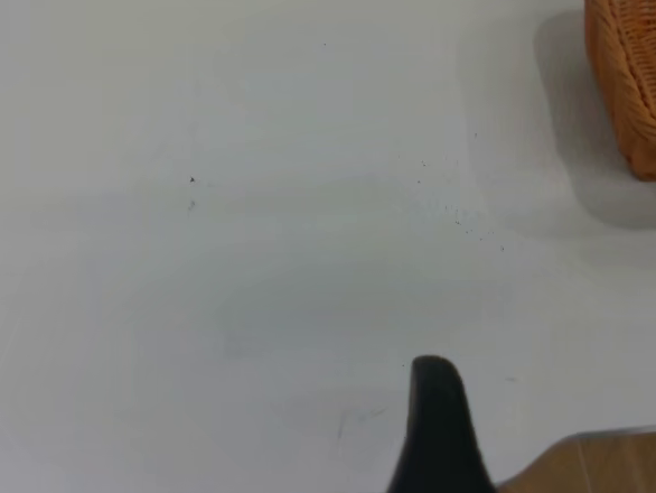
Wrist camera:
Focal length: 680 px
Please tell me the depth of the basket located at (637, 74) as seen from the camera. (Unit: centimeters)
42.3 centimeters
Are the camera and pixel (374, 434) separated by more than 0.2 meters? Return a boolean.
False
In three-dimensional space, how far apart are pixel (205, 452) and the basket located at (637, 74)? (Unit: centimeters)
34.8 centimeters
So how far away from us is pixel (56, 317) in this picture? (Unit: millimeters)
456 millimeters
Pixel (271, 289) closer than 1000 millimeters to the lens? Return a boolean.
True
